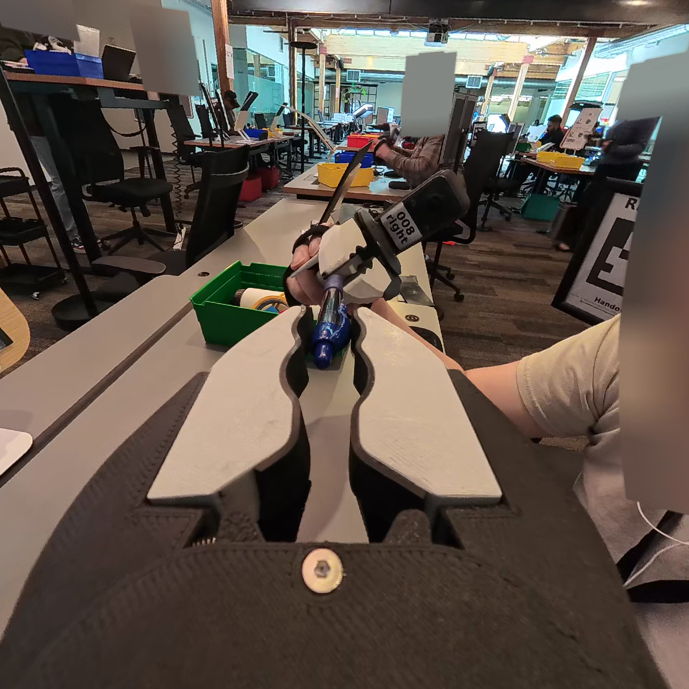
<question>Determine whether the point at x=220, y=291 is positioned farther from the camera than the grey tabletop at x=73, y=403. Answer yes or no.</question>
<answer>Yes</answer>
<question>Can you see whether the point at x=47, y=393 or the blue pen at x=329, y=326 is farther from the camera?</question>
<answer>The point at x=47, y=393</answer>
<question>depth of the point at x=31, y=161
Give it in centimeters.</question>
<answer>149 centimeters</answer>
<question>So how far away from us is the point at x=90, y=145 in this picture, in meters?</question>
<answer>2.32 meters</answer>
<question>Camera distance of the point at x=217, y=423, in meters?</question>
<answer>0.08 meters</answer>
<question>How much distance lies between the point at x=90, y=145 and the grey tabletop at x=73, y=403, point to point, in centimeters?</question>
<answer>275 centimeters</answer>
